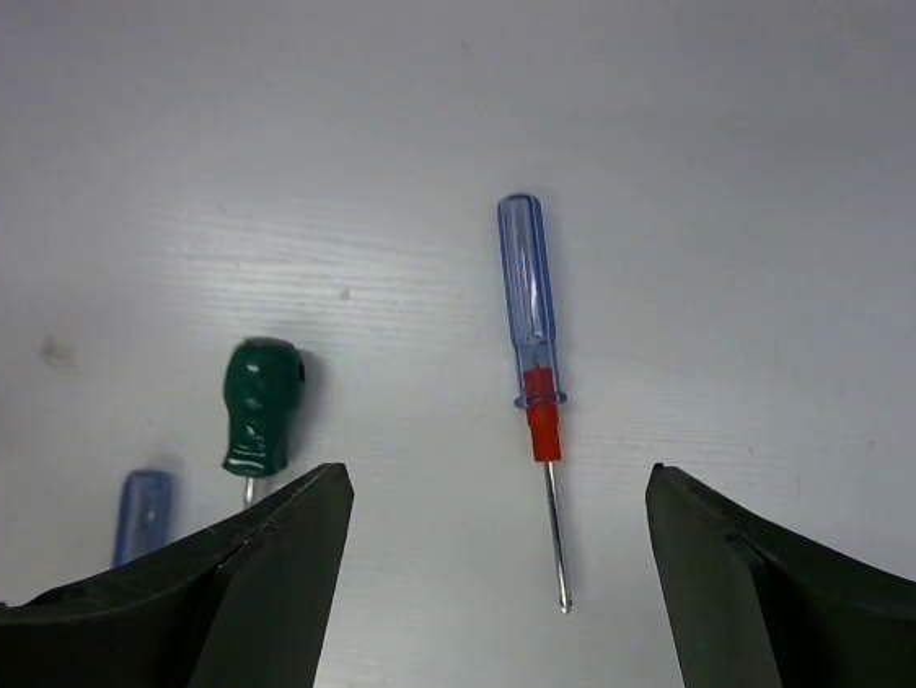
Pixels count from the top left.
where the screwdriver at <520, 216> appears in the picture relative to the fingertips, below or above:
above
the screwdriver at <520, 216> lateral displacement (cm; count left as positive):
-1.0
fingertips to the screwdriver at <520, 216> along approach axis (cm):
16.0
